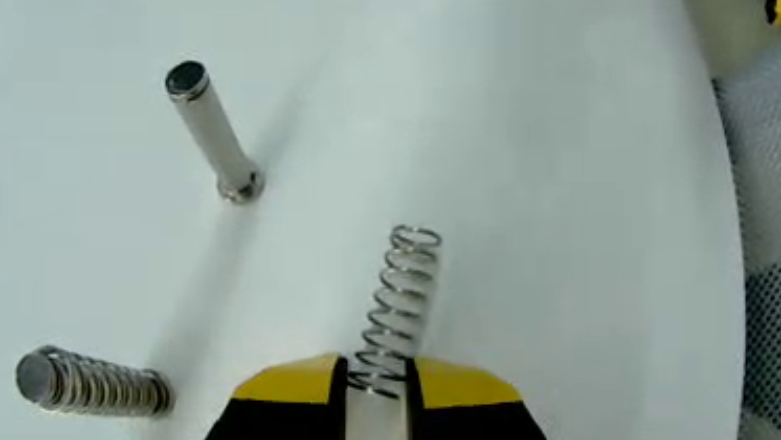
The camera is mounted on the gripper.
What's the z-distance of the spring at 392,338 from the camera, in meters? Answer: 0.123 m, roughly.
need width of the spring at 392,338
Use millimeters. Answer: 16 mm or so.
